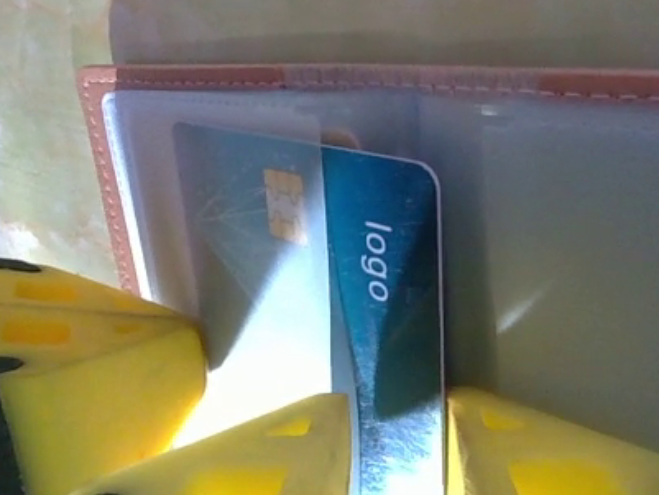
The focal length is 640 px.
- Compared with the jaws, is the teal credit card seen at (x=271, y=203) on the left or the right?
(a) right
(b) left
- (b)
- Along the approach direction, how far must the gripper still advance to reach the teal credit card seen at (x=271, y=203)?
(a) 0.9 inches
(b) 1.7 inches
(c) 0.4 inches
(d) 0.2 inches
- (a)
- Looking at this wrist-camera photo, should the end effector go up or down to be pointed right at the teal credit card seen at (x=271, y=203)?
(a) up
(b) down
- (a)
